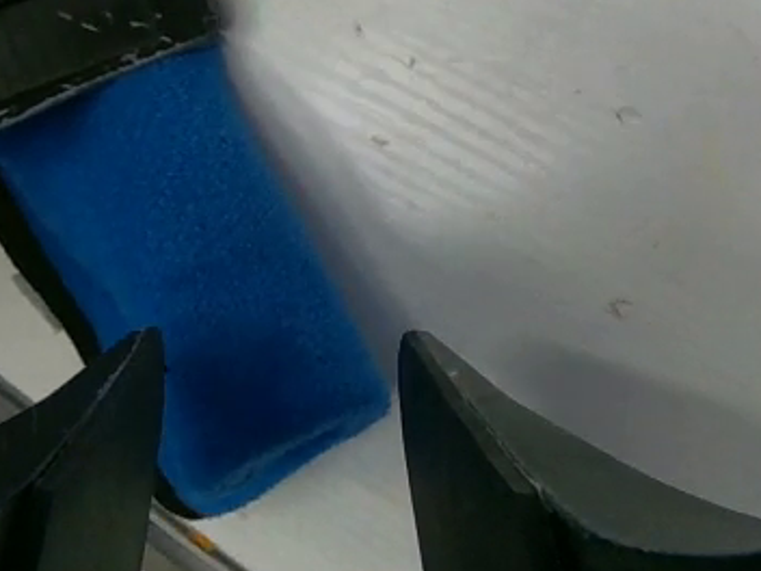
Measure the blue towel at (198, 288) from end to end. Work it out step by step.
Actual size ≈ 9.2 cm
Opposite edges: (98, 89), (290, 472)
Size in pixels = sqrt((290 - 98)^2 + (472 - 89)^2) = 428 px
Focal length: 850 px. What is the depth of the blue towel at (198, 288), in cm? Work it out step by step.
Depth = focal length * actual size / size in pixels = 850 * 9.2 / 428 = 18.3 cm
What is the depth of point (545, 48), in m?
0.155
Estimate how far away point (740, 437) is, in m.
0.152
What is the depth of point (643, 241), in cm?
15.3
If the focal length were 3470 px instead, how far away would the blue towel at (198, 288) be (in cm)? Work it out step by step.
Depth = focal length * actual size / size in pixels = 3470 * 9.2 / 428 = 74.6 cm
